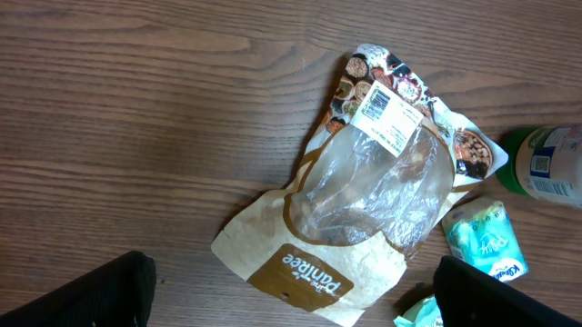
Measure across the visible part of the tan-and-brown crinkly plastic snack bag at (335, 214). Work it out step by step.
True span ≈ 21.3 cm
Edge pixels: (267, 293), (438, 97)
Apparent span = √((438 − 267)² + (293 − 97)²) = 260 px
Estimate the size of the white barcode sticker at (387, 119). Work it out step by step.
True span ≈ 4.6 cm
Edge pixels: (362, 101), (410, 136)
Apparent span = √((410 − 362)² + (136 − 101)²) = 59 px
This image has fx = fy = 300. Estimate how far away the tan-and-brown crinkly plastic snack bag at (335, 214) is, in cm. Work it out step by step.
Distance from the camera = focal length × true span / apparent span = 300 × 21.3 / 260 = 24.6 cm
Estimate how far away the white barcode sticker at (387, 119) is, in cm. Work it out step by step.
Distance from the camera = focal length × true span / apparent span = 300 × 4.6 / 59 = 23.4 cm
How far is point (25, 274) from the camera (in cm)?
24.8
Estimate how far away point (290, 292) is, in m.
0.247
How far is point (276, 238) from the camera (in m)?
0.227
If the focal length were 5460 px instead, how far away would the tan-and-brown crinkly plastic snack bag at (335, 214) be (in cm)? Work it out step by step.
Distance from the camera = focal length × true span / apparent span = 5460 × 21.3 / 260 = 447.3 cm
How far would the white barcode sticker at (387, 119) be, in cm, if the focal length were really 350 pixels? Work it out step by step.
Distance from the camera = focal length × true span / apparent span = 350 × 4.6 / 59 = 27.3 cm
